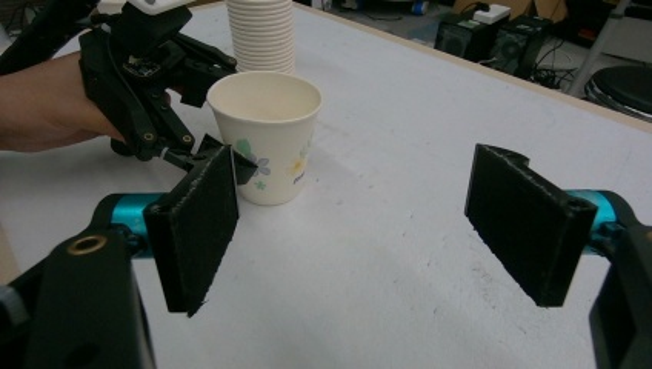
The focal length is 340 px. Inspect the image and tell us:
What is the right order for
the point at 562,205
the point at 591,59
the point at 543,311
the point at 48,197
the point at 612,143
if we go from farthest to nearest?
the point at 591,59, the point at 612,143, the point at 48,197, the point at 543,311, the point at 562,205

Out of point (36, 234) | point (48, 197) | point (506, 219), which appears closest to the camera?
point (506, 219)

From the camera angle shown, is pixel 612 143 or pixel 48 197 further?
pixel 612 143

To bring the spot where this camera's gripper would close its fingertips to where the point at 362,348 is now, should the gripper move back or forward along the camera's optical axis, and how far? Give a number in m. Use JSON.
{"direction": "forward", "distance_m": 0.071}

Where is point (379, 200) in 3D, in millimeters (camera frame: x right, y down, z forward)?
(42, 13, 265)

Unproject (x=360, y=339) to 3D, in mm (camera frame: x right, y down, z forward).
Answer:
(20, 87, 187)

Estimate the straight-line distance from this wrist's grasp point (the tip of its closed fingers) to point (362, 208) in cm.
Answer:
14.8

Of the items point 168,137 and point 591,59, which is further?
point 591,59

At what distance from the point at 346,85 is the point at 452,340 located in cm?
30.6

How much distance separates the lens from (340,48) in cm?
49.2

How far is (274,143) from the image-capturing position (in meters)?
0.22

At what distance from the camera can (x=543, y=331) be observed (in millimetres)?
192

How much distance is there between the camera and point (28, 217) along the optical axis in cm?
24.5

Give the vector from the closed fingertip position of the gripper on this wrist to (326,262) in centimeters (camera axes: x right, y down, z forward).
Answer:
(-0.8, 4.5, 11.0)

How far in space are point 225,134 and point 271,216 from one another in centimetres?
6.9

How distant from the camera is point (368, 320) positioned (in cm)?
19.4

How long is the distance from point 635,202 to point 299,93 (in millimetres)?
289

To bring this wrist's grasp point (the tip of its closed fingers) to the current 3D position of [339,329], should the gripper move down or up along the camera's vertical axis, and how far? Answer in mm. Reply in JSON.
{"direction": "down", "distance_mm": 77}

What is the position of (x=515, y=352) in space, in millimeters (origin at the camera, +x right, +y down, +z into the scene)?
(105, 93, 183)

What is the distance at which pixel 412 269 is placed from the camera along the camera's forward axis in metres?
0.22

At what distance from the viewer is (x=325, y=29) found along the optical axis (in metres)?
0.55

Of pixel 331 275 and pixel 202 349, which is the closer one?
pixel 202 349

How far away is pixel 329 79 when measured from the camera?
0.42m

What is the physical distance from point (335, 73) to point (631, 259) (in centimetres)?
39.9

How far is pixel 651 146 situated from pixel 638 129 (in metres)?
0.03

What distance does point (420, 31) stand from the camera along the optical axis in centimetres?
251.4

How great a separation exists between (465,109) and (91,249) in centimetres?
37.9
